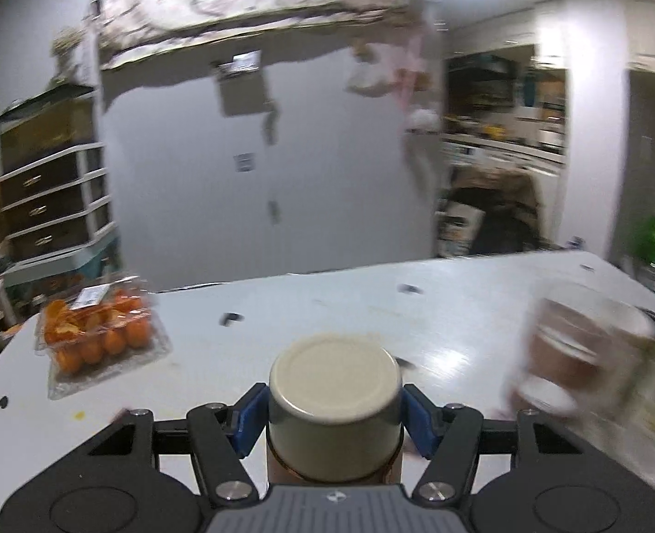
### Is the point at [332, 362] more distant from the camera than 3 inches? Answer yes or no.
Yes

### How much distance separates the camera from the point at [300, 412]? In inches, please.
Somewhere near 4.0 inches.

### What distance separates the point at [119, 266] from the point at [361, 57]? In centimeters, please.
My estimate is 106.0 centimeters.

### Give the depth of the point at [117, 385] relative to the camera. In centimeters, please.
About 32.2 centimeters.

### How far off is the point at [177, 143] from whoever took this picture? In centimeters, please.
Roughly 98.0 centimeters from the viewpoint.

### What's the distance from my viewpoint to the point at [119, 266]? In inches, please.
Around 40.9 inches.

